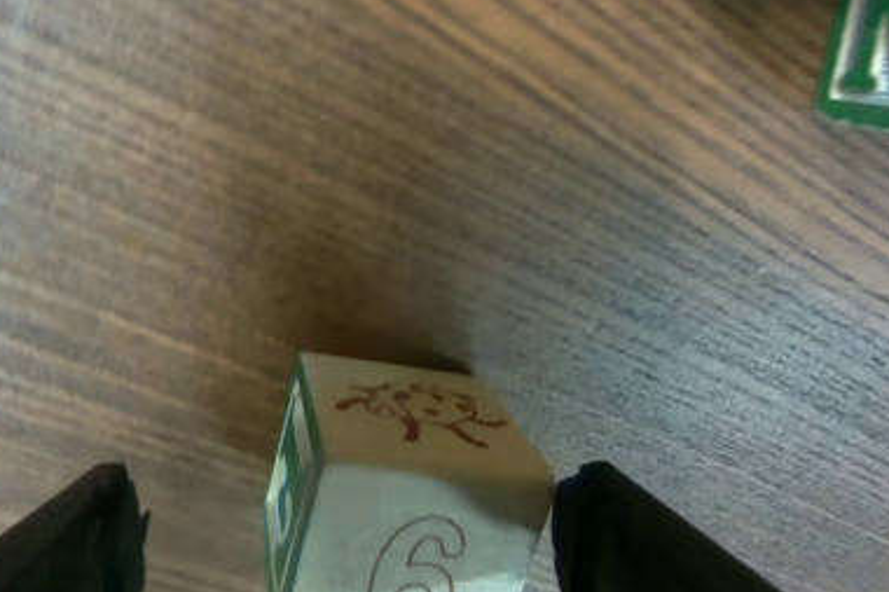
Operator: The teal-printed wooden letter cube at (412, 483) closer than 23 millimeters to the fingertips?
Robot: yes
